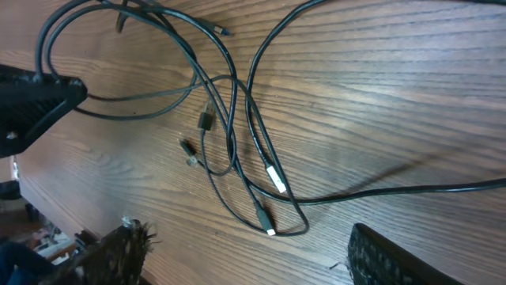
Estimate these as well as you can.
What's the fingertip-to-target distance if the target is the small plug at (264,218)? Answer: 18.9 centimetres.
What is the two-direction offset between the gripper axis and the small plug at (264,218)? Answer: Right 1.4 centimetres, down 11.9 centimetres.
